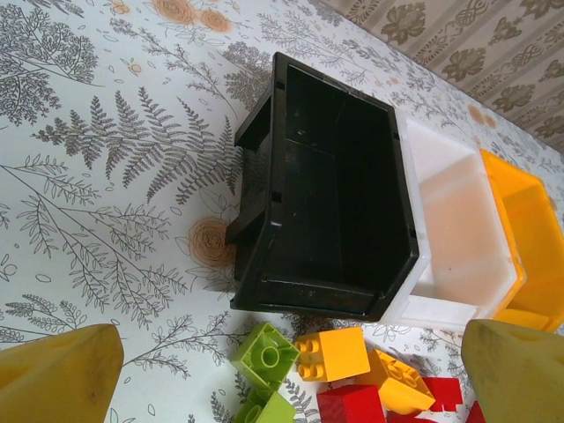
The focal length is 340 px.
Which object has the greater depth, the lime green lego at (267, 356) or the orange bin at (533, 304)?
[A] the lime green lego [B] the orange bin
B
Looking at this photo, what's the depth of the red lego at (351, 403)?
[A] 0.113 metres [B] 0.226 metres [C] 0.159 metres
B
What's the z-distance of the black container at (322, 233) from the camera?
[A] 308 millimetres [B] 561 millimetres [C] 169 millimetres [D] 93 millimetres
A
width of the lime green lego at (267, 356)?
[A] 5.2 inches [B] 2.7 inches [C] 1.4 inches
C
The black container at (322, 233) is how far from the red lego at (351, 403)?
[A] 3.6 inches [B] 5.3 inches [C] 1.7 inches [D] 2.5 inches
B
